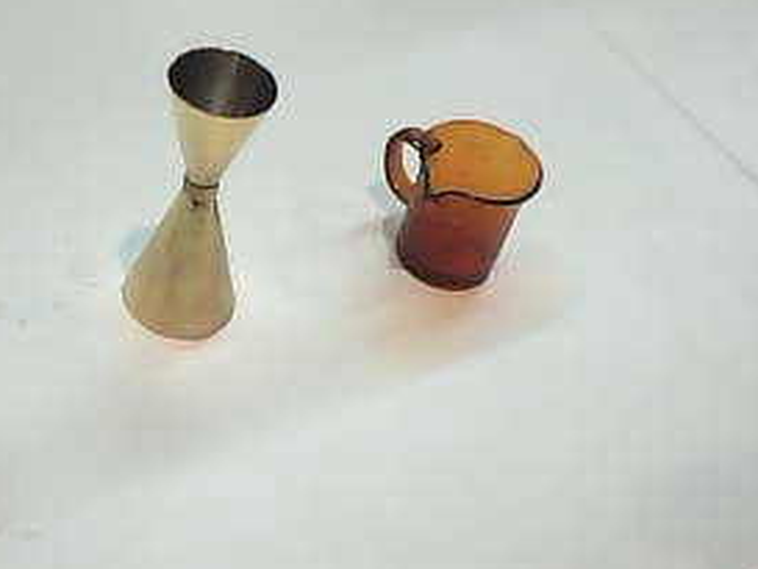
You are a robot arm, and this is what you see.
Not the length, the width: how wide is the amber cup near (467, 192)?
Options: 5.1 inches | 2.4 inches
2.4 inches
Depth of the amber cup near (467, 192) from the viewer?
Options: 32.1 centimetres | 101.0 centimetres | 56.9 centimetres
56.9 centimetres
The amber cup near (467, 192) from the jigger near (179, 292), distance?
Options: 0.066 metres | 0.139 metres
0.139 metres
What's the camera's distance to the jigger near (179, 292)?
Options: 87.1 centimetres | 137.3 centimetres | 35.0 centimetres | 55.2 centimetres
55.2 centimetres
